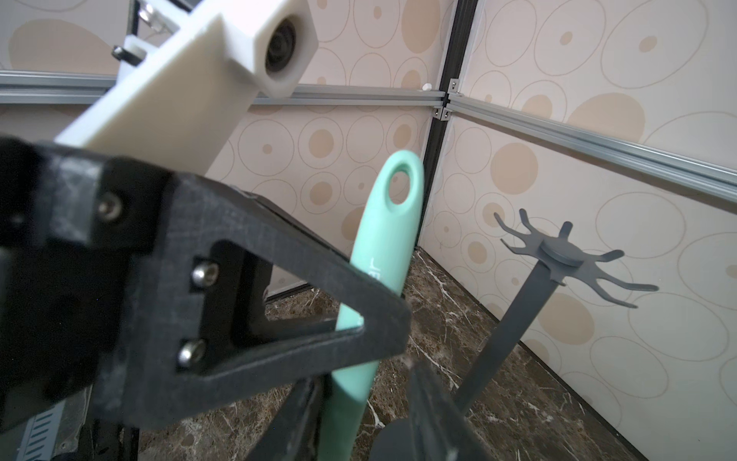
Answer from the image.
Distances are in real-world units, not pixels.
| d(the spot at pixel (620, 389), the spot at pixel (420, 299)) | 40cm |
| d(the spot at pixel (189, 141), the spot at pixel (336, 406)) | 10cm |
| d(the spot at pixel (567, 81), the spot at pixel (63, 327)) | 63cm |
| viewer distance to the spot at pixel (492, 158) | 60cm |
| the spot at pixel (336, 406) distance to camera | 9cm |
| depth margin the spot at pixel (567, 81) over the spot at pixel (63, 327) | 39cm |
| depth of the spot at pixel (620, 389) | 48cm |
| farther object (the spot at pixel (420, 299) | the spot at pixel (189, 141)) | the spot at pixel (420, 299) |
